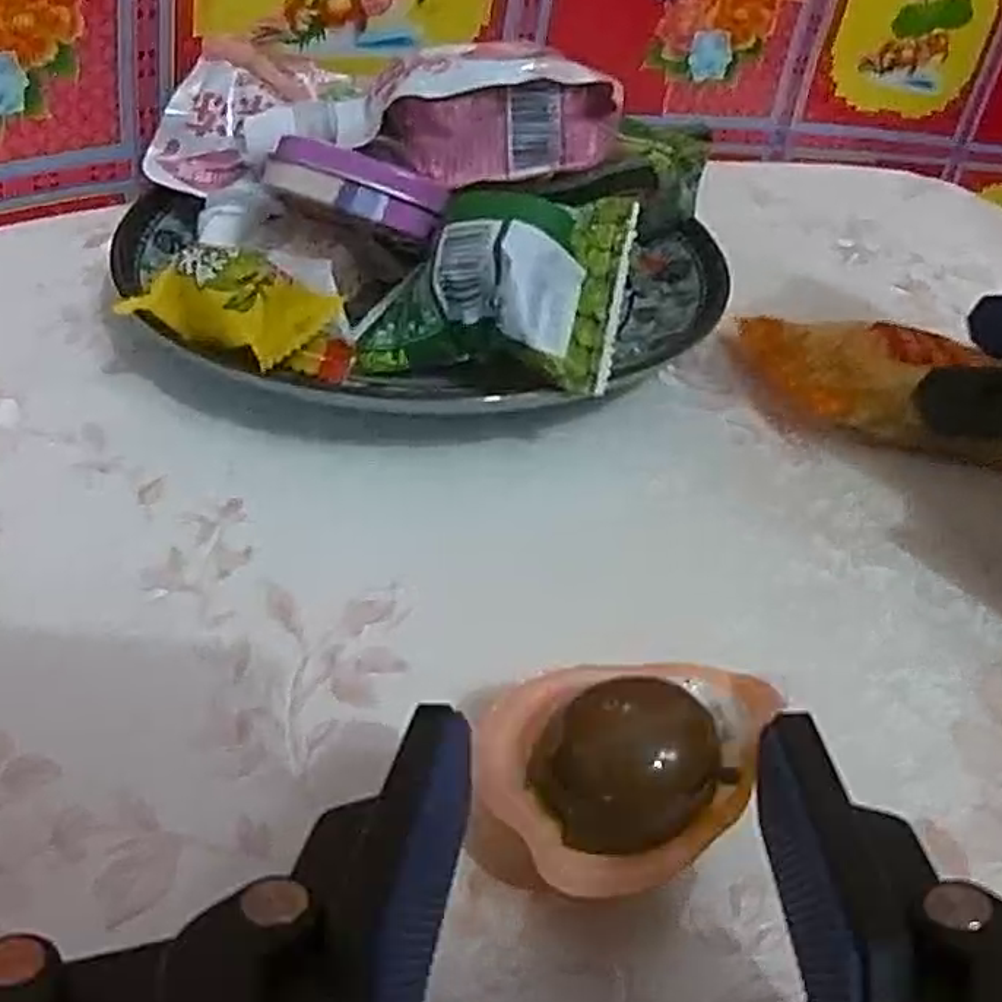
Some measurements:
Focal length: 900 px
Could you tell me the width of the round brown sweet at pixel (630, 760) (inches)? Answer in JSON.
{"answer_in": 1.0}
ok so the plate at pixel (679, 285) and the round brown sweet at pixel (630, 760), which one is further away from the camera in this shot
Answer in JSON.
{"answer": "plate"}
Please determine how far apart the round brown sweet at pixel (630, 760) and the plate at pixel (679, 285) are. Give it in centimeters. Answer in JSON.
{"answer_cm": 16.2}
